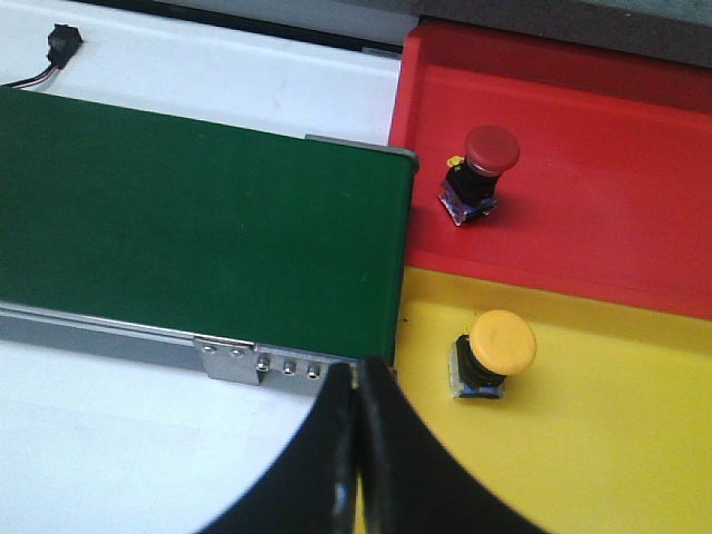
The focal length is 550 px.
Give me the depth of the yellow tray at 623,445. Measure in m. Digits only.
0.357
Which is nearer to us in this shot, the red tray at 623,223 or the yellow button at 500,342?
yellow button
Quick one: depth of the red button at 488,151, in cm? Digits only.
37.0
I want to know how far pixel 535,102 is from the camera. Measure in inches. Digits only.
19.9
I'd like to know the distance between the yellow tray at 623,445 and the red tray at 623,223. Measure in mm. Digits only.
178
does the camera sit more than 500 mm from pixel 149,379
No
